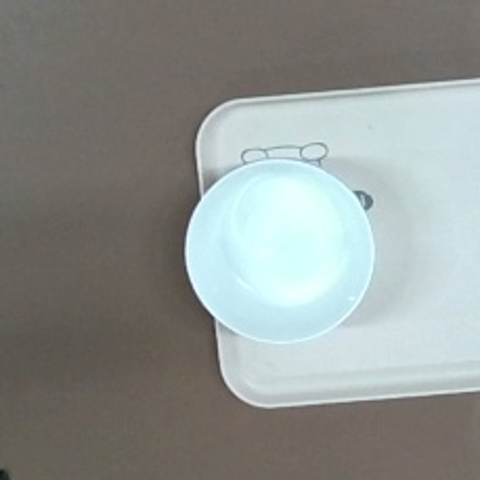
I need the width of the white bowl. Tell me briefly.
It measures about 11.9 centimeters.
